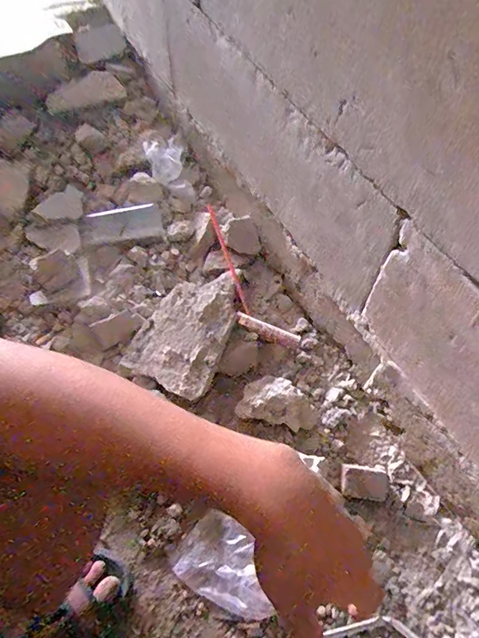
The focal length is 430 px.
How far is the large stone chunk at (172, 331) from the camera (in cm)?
73.7
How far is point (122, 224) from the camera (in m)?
0.85
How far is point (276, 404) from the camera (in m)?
0.68
